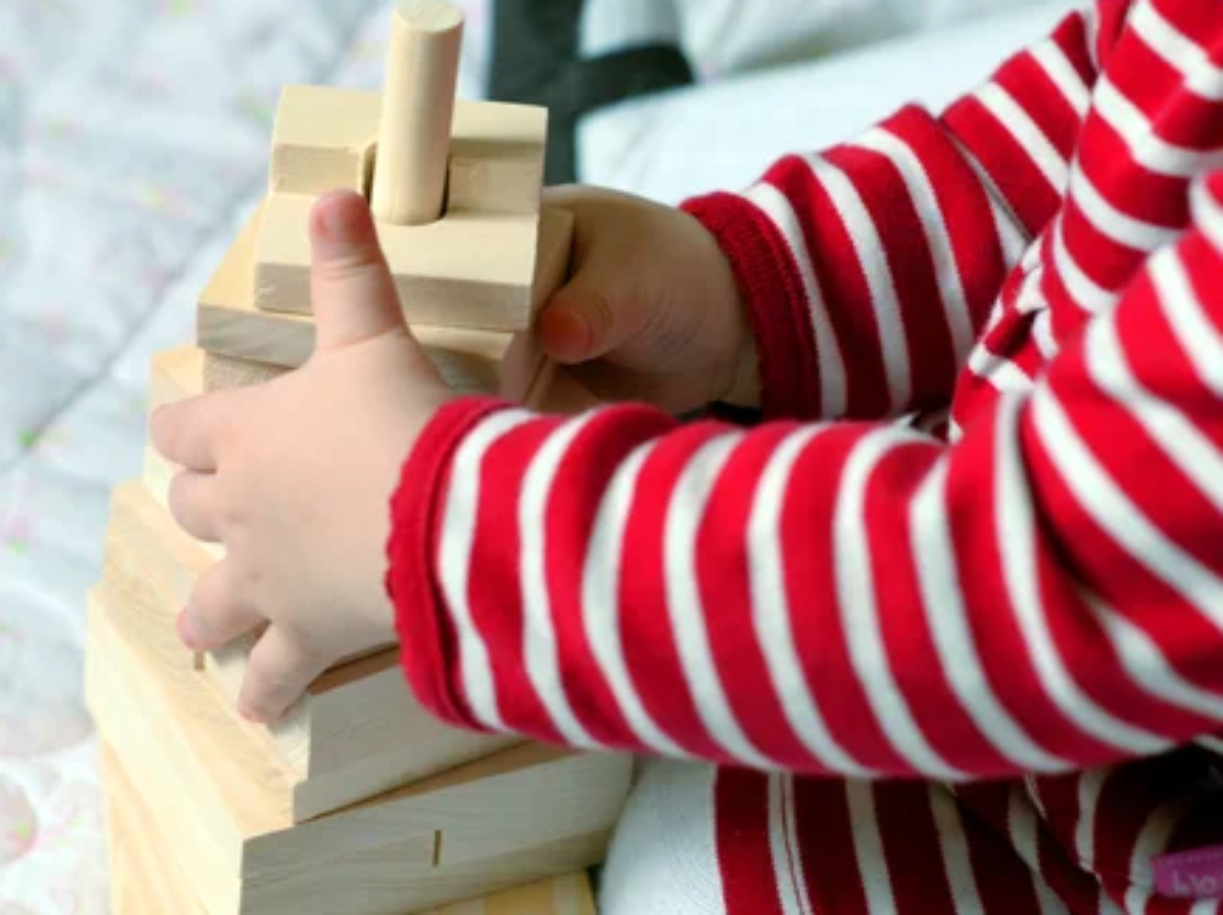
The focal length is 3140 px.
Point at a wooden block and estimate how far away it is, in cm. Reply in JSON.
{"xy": [340, 845], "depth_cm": 63.2}
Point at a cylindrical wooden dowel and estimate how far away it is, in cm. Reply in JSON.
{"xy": [416, 114], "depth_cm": 58.3}
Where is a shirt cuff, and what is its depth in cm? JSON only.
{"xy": [425, 554], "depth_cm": 56.1}
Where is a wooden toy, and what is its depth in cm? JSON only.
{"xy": [357, 738], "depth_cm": 61.9}
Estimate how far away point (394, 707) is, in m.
0.622
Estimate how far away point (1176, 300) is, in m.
0.535
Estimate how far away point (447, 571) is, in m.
0.561
